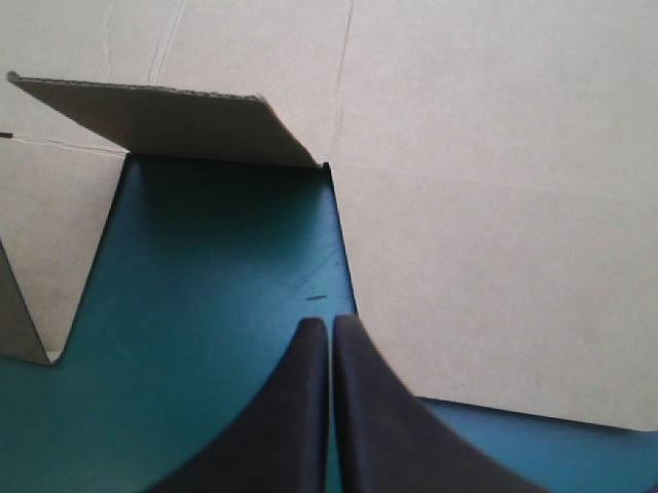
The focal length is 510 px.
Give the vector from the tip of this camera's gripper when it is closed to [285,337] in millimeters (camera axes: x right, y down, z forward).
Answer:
(-19, 19, 101)

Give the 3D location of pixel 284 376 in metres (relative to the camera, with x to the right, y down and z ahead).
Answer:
(-0.007, 0.027, 0.089)

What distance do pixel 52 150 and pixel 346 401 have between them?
23.3cm

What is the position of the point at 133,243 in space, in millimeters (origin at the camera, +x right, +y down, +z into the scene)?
(-90, 11, 239)

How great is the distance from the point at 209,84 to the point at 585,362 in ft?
0.73

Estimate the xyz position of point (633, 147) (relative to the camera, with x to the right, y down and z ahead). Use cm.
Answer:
(15.2, -3.6, 25.3)

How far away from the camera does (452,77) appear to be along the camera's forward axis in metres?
0.27

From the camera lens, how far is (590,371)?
0.21 metres

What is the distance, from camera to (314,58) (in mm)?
278

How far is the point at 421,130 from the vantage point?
259 mm

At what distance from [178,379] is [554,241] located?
0.18m

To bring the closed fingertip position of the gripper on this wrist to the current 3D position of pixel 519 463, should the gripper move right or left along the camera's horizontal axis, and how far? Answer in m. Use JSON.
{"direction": "right", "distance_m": 0.074}

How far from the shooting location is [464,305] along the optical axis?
22.5 centimetres

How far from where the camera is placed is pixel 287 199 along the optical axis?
0.25 metres

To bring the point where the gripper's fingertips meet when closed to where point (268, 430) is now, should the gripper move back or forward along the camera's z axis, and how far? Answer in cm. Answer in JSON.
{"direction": "back", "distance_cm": 4.7}

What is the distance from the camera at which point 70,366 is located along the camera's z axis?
8.59 inches

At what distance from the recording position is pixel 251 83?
0.27m

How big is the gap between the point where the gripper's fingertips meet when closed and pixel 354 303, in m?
0.11

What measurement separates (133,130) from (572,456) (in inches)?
8.76

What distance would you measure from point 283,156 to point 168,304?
8.5cm

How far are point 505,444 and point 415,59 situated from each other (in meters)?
0.19

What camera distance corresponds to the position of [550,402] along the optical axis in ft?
0.69
